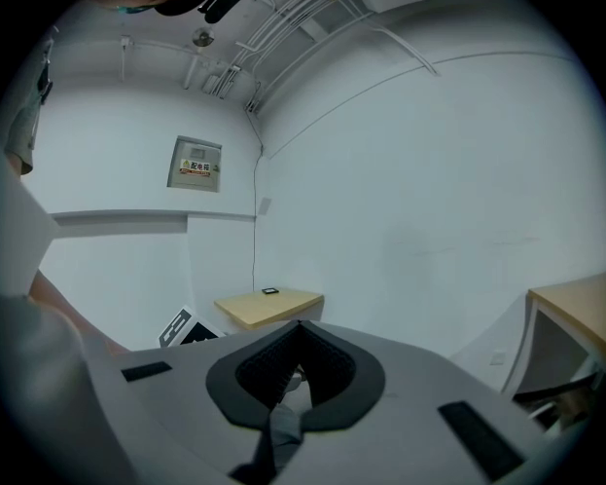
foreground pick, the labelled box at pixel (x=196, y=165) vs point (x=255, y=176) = labelled box at pixel (x=196, y=165)
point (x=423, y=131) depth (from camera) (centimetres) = 52
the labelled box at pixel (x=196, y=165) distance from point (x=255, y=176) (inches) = 22
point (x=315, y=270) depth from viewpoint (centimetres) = 104
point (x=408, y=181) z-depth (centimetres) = 62
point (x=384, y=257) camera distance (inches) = 28
